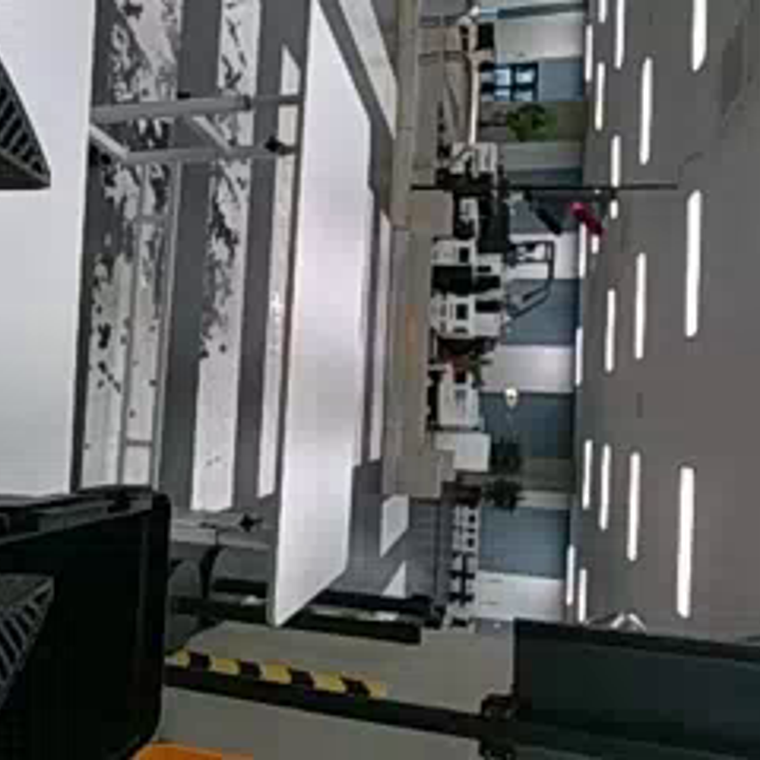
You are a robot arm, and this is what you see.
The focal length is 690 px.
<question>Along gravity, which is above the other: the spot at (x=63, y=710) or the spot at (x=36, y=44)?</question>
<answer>It's the spot at (x=63, y=710).</answer>
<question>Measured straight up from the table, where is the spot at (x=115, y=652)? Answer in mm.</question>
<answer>Its height is 120 millimetres.</answer>
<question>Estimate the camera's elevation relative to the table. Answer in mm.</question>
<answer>It's 373 millimetres up.</answer>
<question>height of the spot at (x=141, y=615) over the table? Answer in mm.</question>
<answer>It's 136 millimetres up.</answer>
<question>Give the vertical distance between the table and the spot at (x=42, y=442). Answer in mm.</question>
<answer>It's 0 millimetres up.</answer>
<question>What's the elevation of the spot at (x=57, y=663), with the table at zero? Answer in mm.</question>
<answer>It's 78 millimetres up.</answer>
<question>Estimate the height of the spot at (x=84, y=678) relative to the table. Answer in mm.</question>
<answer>It's 99 millimetres up.</answer>
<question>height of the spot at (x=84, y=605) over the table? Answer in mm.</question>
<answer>It's 93 millimetres up.</answer>
